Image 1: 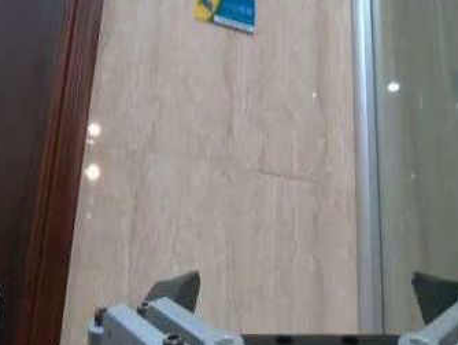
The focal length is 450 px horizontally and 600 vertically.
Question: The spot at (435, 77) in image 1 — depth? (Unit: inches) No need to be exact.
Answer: 31 inches

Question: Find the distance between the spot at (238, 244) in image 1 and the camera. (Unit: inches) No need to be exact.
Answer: 32 inches

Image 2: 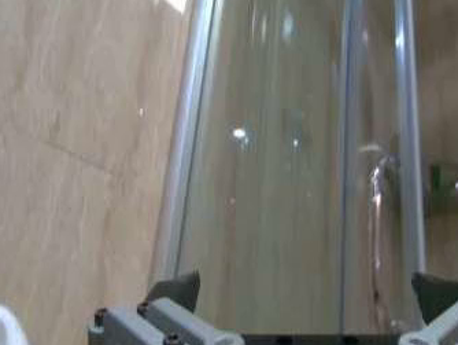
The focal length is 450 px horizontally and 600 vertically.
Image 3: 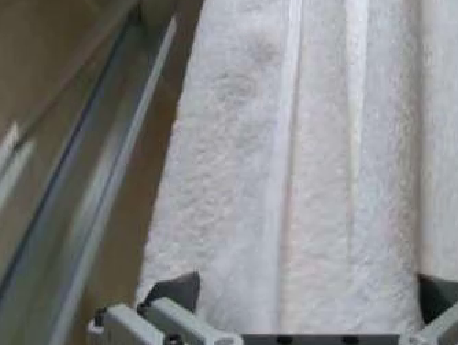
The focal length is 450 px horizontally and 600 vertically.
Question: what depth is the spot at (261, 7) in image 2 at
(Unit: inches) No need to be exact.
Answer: 38 inches

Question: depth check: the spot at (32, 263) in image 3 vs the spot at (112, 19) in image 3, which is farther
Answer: the spot at (112, 19) in image 3

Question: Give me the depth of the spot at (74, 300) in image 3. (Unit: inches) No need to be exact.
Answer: 15 inches

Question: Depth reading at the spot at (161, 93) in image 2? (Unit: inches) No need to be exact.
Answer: 36 inches

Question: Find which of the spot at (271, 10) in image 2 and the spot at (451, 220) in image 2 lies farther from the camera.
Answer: the spot at (451, 220) in image 2

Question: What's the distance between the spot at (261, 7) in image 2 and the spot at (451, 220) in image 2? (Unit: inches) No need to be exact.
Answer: 29 inches

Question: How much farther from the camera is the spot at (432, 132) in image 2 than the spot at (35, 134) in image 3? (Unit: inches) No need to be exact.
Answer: 18 inches

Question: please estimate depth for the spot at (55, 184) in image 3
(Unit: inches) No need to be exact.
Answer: 18 inches

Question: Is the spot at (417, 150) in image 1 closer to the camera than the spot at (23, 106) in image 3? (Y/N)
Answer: Y

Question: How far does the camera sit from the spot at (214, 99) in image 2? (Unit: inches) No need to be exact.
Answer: 34 inches

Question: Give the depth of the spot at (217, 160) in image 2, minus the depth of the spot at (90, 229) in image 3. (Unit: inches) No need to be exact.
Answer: 16 inches

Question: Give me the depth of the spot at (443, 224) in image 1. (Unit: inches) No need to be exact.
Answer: 28 inches

